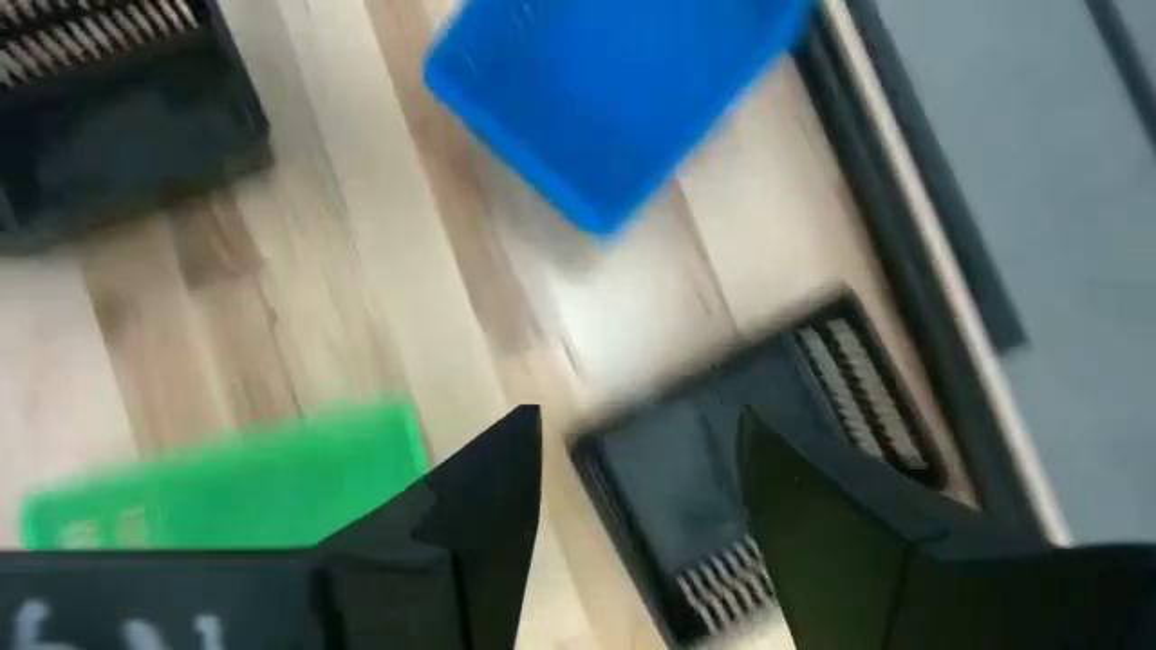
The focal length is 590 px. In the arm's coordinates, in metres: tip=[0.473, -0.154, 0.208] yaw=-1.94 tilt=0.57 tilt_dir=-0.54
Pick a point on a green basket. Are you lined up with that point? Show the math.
Green basket: at (262, 490)
Where the gripper would land: (559, 438)
Gap right in the picture: about -0.152 m
Gap up in the picture: about -0.028 m
Picture right, in the arm's axes = (cos(yaw), sin(yaw)) = (cos(-1.94), sin(-1.94)) = (-0.361, -0.933)
Picture up, in the arm's axes = (-sin(yaw), cos(yaw)) = (0.933, -0.361)
Move = gap right * picture right + gap up * picture up = -0.152 * (-0.361, -0.933) + (-0.028) * (0.933, -0.361) = (0.029, 0.152) m
Goal = tip + move = (0.473, -0.154) + (0.029, 0.152) = (0.502, -0.002) m
Length of the move = sqrt(0.029^2 + 0.152^2) = 0.155 m
Lined up (within 0.02 m)? 0.155 >= 0.02, so no
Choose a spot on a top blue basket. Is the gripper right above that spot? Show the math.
Top blue basket: at (591, 83)
Where the gripper would land: (559, 438)
Gap right in the picture: about 0.014 m
Gap up in the picture: about 0.196 m
Picture right, in the arm's axes = (cos(yaw), sin(yaw)) = (cos(-1.94), sin(-1.94)) = (-0.361, -0.933)
Picture up, in the arm's axes = (-sin(yaw), cos(yaw)) = (0.933, -0.361)
Move = gap right * picture right + gap up * picture up = 0.014 * (-0.361, -0.933) + 0.196 * (0.933, -0.361) = (0.178, -0.084) m
Goal = tip + move = (0.473, -0.154) + (0.178, -0.084) = (0.651, -0.238) m
Length of the move = sqrt(0.178^2 + (-0.084)^2) = 0.197 m
Lined up (within 0.02 m)? 0.197 >= 0.02, so no
